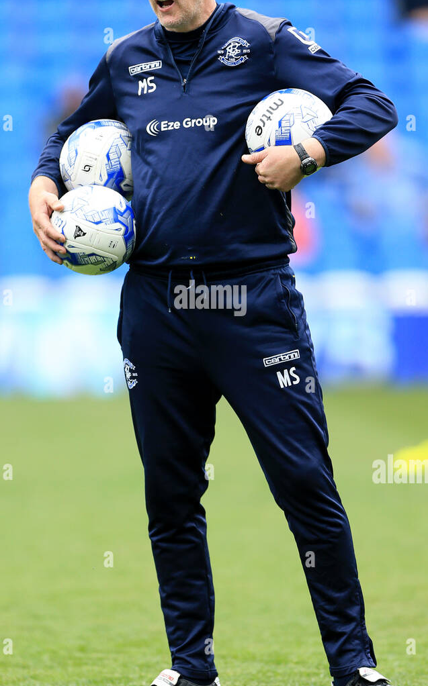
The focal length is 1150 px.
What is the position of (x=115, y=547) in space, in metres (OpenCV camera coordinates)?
(-0.57, 1.18, 6.67)

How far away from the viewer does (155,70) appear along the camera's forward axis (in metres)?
3.84

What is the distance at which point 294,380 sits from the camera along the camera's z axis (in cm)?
366

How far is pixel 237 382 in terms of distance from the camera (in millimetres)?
3676

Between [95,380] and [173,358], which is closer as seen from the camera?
[173,358]

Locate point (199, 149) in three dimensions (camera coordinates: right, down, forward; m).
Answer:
(-0.05, -0.62, 3.70)

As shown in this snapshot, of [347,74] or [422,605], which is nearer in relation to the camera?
[347,74]

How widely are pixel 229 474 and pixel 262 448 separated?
18.2 ft

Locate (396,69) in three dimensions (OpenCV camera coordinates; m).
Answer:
(3.10, -4.65, 19.50)

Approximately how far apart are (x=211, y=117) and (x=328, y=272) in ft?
44.1

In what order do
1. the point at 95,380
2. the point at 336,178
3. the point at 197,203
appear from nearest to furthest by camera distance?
1. the point at 197,203
2. the point at 95,380
3. the point at 336,178

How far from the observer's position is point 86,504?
7925 millimetres

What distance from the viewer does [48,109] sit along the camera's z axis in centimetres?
1857

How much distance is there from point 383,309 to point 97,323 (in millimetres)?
3636

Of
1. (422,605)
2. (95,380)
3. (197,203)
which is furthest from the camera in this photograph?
(95,380)

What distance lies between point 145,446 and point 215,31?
1398 millimetres

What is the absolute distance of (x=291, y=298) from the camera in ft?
12.2

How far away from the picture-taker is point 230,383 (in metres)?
3.69

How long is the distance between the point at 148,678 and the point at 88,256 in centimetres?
157

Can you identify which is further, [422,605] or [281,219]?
[422,605]

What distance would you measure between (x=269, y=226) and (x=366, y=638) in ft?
4.44

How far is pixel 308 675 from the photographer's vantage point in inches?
167

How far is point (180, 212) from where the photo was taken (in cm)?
371
